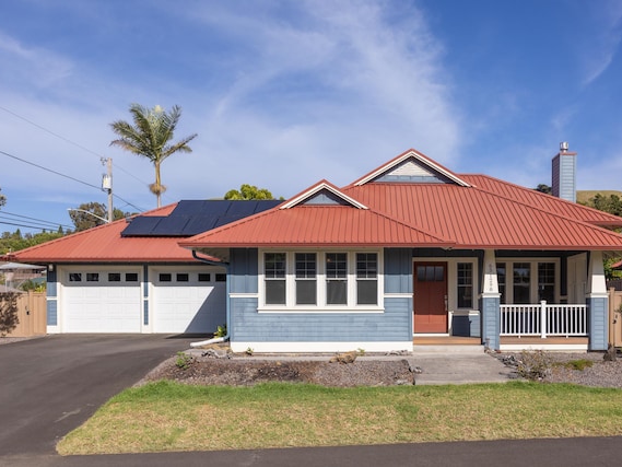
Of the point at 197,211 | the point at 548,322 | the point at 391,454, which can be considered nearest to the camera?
the point at 391,454

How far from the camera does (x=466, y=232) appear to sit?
45.1 ft

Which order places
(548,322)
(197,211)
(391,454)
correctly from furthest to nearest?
(197,211) → (548,322) → (391,454)

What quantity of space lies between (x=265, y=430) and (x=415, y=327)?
8183mm

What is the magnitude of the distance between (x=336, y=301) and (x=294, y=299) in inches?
42.8

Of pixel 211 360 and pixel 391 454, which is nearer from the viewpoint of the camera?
pixel 391 454

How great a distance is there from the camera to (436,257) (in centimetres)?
1473

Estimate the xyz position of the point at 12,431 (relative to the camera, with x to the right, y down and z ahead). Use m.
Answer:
(-4.69, 3.11, 8.02)

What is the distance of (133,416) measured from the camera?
8.41 metres

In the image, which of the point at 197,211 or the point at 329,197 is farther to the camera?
the point at 197,211

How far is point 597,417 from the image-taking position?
25.6 ft

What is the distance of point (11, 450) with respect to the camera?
722 centimetres

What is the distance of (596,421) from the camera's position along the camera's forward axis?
7611mm

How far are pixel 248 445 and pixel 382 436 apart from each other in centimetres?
190

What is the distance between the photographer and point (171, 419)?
8.16 m

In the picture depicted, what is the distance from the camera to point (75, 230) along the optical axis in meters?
68.6

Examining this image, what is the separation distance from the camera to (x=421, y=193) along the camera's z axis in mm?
16632

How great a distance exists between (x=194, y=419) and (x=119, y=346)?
8.35 metres

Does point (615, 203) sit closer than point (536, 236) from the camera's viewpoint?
No

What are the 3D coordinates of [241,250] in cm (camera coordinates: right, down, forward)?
(-182, 46, 1310)

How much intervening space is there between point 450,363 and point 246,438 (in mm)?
6314

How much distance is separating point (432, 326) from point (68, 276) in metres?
13.2

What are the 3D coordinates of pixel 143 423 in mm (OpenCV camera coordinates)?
(-2631, 2994, 7975)
